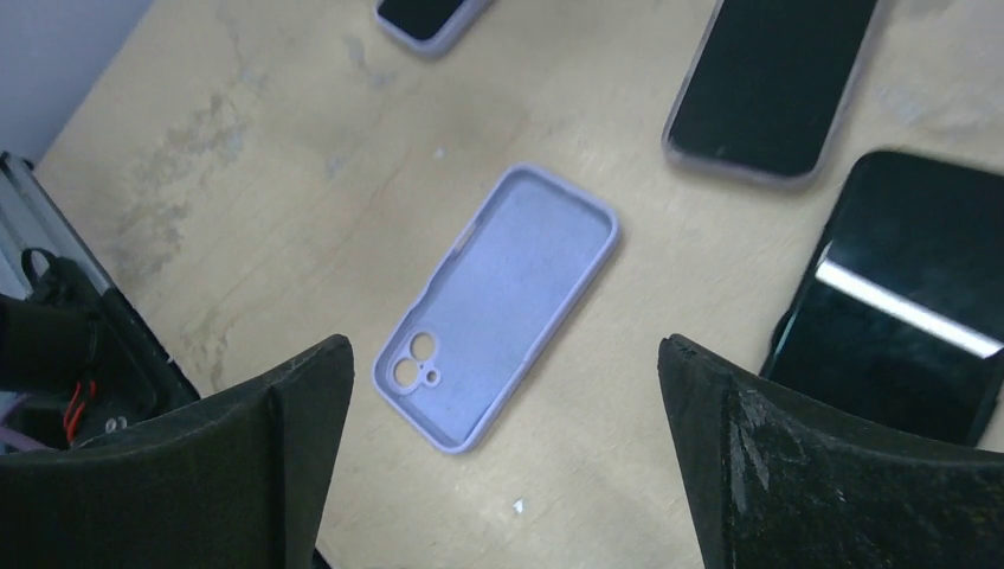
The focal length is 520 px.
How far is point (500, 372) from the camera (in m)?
0.269
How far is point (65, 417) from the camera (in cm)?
37.2
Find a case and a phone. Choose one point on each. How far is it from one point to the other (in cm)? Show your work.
Case: at (534, 243), depth ≈ 28.0 cm
Phone: at (761, 97), depth ≈ 24.8 cm
Difference across the image ≈ 12.8 cm
Depth difference = 28.0 - 24.8 = 3.2 cm
Total distance = √(difference across the image² + depth difference²) = √(12.8² + 3.2²) = 13.2 cm
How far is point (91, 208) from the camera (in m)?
0.452
